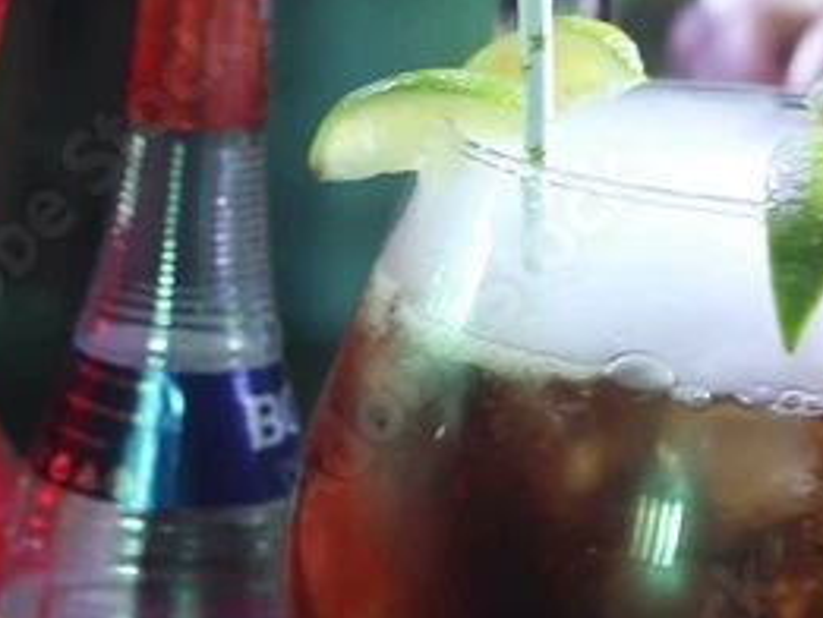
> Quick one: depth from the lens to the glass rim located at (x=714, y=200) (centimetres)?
About 77.1 centimetres
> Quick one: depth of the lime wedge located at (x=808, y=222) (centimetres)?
About 75.0 centimetres
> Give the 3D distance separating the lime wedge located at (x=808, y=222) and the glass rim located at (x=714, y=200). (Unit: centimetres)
About 2.8 centimetres
